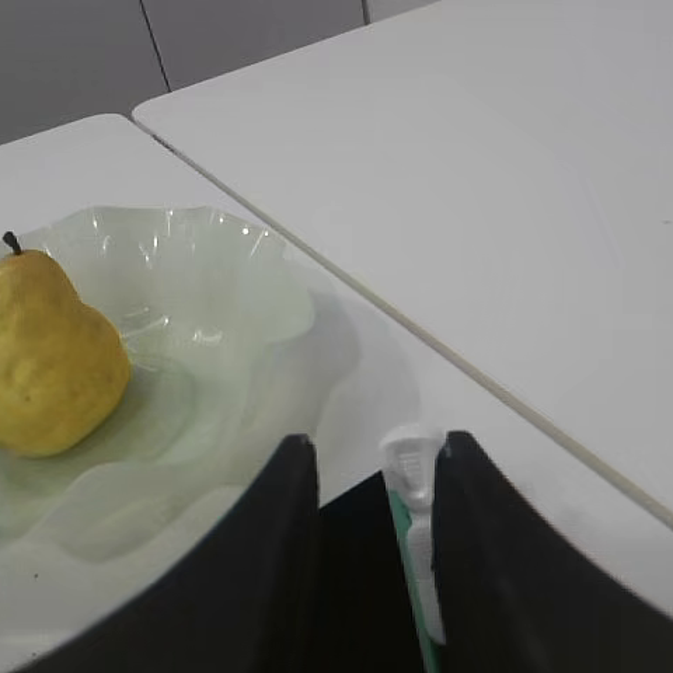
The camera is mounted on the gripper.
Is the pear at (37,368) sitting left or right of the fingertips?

left

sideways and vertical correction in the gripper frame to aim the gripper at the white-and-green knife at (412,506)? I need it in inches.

right: 0.4 inches, down: 1.2 inches

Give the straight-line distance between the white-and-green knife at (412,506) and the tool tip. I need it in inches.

approx. 1.5 inches

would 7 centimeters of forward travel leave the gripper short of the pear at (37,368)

yes

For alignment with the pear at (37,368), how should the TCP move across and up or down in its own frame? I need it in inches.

left: 5.3 inches, down: 2.7 inches

